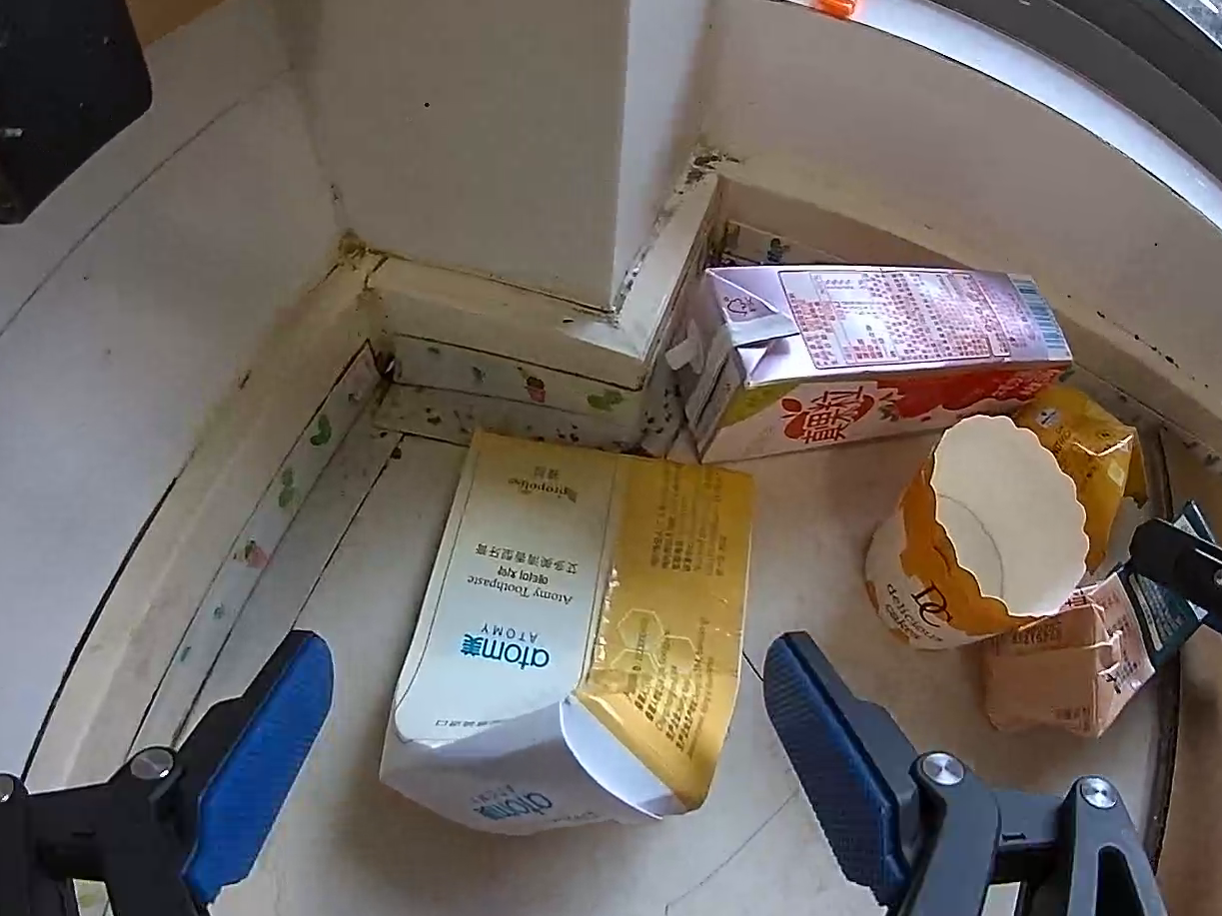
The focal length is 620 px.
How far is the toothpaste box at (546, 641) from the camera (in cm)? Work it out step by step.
Physical size: about 9.0 cm
Opposite edges: (416, 621), (739, 671)
Apparent size = sqrt((739 - 416)^2 + (671 - 621)^2) = 327 px
Depth = focal length * physical size / apparent size = 620 * 9.0 / 327 = 17.1 cm
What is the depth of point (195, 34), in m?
0.092
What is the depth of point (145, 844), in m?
0.054
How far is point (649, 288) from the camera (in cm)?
17.1
